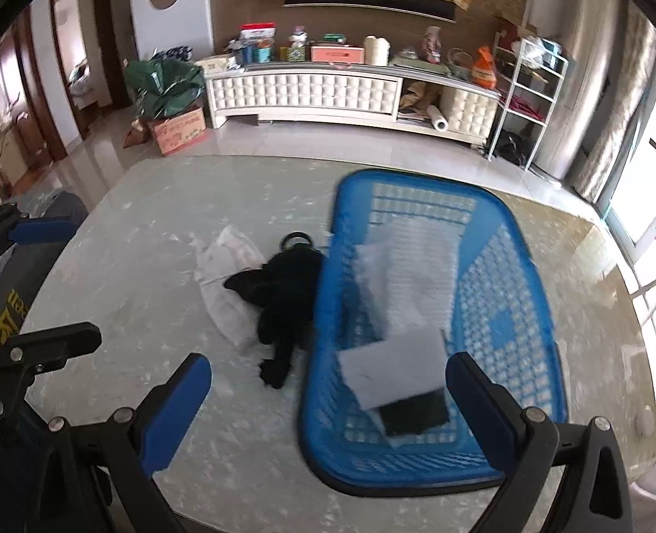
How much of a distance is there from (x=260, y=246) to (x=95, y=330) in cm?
29.0

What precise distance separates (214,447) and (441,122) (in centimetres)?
166.0

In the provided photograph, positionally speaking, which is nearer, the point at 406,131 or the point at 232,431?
the point at 232,431

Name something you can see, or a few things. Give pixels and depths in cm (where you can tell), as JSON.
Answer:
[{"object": "blue laundry basket", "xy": [427, 342]}, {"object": "white textured sheet", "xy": [412, 277], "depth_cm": 26.3}]

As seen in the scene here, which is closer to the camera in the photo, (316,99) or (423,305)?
(423,305)

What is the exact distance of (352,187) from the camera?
10.15 inches

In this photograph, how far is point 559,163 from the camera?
1.19m

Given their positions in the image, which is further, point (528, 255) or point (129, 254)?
point (129, 254)

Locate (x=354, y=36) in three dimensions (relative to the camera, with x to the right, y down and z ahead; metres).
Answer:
(0.150, -1.323, 1.214)

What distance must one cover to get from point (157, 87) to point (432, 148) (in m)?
1.60

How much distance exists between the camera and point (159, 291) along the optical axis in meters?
0.33

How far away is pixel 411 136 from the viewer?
144.9 centimetres

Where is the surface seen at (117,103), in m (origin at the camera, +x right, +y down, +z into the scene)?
(-2.487, -1.947, 2.192)

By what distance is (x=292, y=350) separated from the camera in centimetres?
25.6

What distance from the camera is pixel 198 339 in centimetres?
29.7

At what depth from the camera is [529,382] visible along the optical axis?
0.534 feet

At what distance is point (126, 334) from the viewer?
291 millimetres

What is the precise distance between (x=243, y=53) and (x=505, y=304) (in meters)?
1.62
